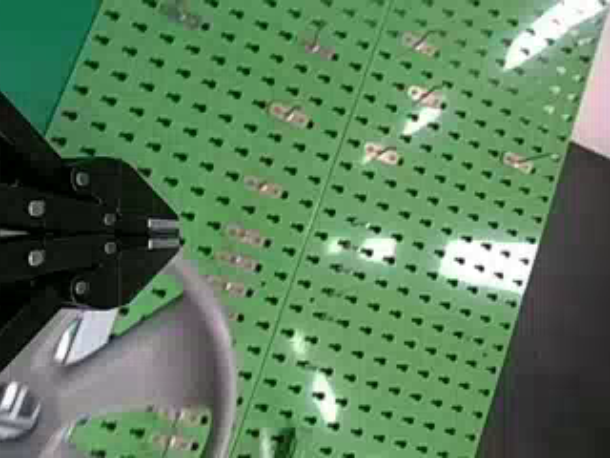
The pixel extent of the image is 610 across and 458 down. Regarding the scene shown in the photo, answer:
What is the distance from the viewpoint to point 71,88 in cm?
76.8

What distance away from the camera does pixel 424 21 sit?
33.61 inches

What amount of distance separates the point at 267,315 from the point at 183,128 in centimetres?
38.5

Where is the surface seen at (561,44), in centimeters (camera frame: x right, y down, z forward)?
(59.2, -42.5, 89.4)

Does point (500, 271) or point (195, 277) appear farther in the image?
point (500, 271)

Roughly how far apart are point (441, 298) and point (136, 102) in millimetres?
705

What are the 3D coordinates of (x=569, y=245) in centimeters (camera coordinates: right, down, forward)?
(64.4, 3.9, 94.4)

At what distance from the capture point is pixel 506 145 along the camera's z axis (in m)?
0.868

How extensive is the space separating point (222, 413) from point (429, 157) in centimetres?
68.8

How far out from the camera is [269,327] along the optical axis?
2.616 feet

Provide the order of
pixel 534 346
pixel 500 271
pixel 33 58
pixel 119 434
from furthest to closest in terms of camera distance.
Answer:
pixel 534 346, pixel 500 271, pixel 119 434, pixel 33 58

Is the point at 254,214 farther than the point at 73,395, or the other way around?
the point at 254,214

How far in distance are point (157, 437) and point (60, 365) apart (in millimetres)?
570

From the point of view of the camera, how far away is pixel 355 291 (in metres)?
0.819

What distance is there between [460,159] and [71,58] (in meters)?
0.759

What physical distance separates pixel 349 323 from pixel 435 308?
186 millimetres

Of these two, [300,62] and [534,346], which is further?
[534,346]

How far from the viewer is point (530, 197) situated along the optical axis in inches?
34.29

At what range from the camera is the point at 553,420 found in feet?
3.077

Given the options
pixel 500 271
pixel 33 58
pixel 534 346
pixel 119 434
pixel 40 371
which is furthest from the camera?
pixel 534 346

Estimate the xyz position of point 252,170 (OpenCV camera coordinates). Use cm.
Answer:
(-9.8, -11.1, 80.1)

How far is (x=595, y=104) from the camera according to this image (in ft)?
3.341

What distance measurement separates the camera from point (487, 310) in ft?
2.797
